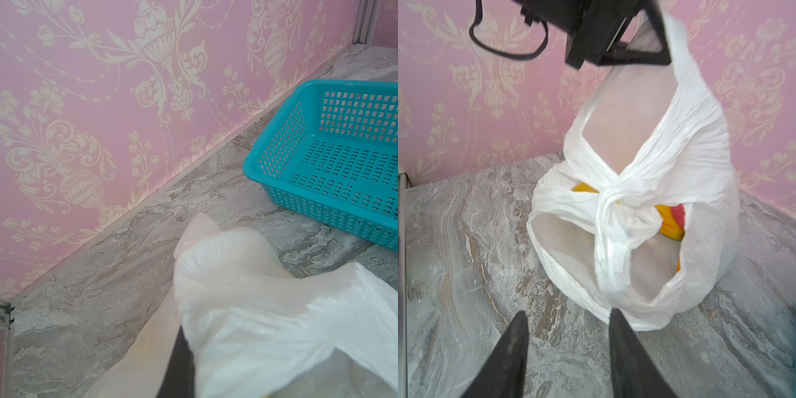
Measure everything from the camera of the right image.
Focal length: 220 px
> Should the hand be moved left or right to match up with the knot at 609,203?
right
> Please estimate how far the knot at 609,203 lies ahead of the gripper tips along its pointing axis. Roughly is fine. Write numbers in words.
ten centimetres
